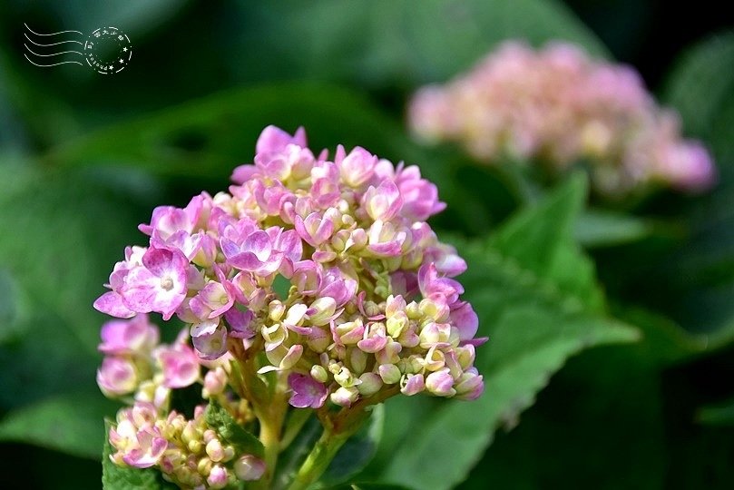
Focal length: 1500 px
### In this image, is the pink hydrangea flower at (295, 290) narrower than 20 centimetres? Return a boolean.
true

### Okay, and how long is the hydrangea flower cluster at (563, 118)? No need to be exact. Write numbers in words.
eleven centimetres

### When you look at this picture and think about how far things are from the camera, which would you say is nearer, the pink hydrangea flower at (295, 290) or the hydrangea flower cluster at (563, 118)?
the pink hydrangea flower

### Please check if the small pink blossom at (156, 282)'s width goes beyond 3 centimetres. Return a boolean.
false

